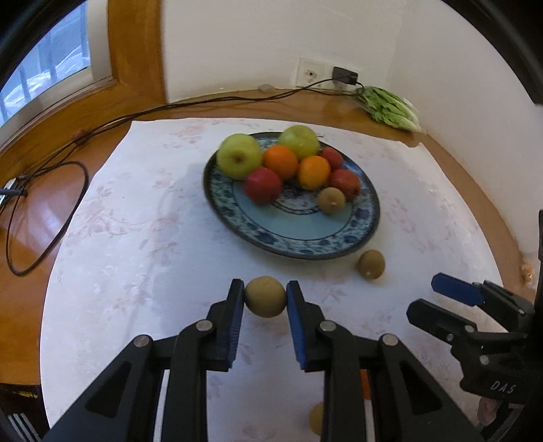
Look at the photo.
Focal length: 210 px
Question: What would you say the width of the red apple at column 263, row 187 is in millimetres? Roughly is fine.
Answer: My estimate is 31 mm.

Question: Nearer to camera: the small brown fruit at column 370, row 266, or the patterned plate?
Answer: The small brown fruit, by the look of it.

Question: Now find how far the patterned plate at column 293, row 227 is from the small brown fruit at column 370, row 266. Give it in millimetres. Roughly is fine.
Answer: Roughly 72 mm in a straight line.

